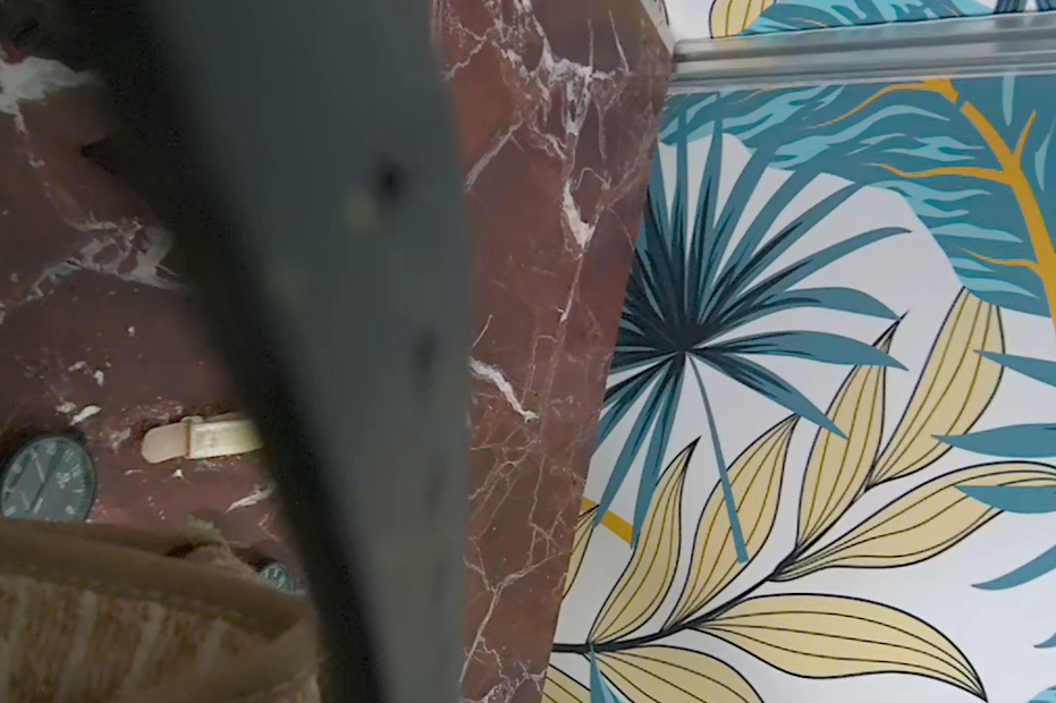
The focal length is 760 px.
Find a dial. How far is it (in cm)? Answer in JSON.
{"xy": [49, 479], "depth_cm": 27.8}
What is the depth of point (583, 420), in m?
0.688
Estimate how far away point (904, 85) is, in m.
0.693
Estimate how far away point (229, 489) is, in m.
0.365
